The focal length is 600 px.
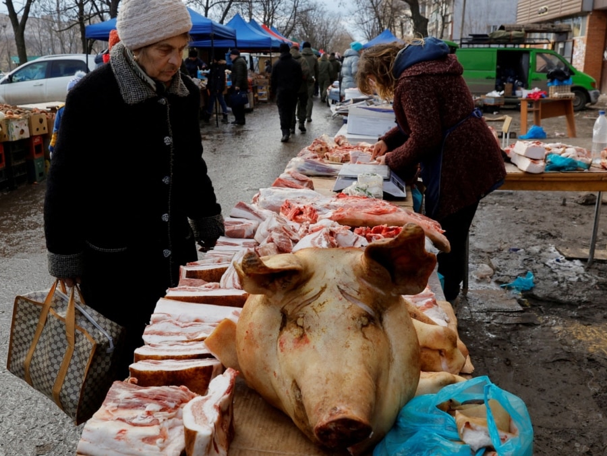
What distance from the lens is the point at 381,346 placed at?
4.81ft

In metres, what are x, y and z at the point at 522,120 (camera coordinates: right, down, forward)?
(3.52, -1.73, 9.92)

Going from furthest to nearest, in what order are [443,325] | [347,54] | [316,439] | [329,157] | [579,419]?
[347,54], [329,157], [579,419], [443,325], [316,439]

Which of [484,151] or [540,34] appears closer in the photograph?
[484,151]

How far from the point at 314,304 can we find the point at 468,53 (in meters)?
21.5

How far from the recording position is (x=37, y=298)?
231cm

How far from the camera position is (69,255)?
2.46 metres

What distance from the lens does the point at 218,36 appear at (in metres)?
17.2

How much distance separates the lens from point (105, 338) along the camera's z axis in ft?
7.19

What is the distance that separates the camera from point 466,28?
49533mm

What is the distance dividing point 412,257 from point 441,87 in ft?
8.18

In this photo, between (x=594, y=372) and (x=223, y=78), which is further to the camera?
(x=223, y=78)

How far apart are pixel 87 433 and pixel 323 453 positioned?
569 millimetres

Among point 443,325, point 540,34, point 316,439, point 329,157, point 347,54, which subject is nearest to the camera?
point 316,439

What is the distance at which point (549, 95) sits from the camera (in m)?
9.96

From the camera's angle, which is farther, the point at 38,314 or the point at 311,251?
the point at 38,314

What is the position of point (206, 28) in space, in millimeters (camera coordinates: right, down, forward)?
(-2623, -5352, 15972)

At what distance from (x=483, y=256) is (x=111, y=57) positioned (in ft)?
15.8

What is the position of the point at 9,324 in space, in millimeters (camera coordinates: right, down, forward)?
(-2296, 753, 4535)

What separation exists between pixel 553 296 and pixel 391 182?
2.30 meters

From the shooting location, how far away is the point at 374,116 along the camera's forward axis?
626cm

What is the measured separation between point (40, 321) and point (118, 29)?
1.21m

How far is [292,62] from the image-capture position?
45.9 feet
